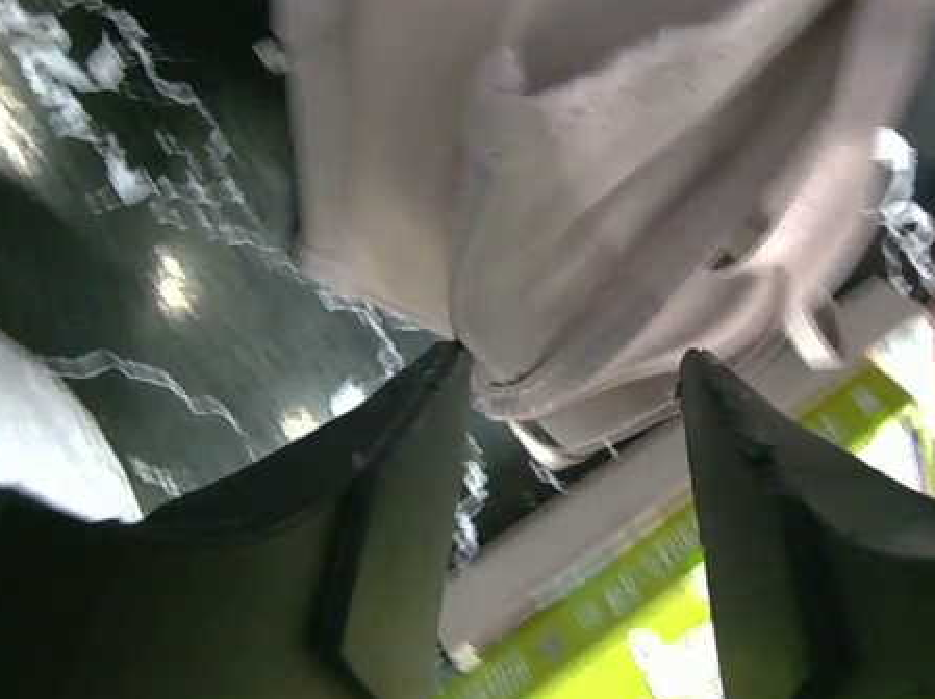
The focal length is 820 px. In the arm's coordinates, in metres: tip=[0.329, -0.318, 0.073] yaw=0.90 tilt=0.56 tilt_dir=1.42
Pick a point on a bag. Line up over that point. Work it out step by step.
Bag: at (592, 98)
Where the gripper would land: (577, 358)
Gap right in the picture ≈ 0.004 m
Gap up in the picture ≈ 0.050 m
Picture right, in the arm's axes = (cos(yaw), sin(yaw)) = (cos(0.90), sin(0.90)) = (0.622, 0.783)
Picture up, in the arm's axes = (-sin(yaw), cos(yaw)) = (-0.783, 0.622)
Move = gap right * picture right + gap up * picture up = 0.004 * (0.622, 0.783) + 0.050 * (-0.783, 0.622) = (-0.037, 0.034) m
Goal = tip + move = (0.329, -0.318) + (-0.037, 0.034) = (0.292, -0.284) m
Length of the move = sqrt((-0.037)^2 + 0.034^2) = 0.050 m
Already lined up (within 0.02 m)? 0.050 >= 0.02, so no
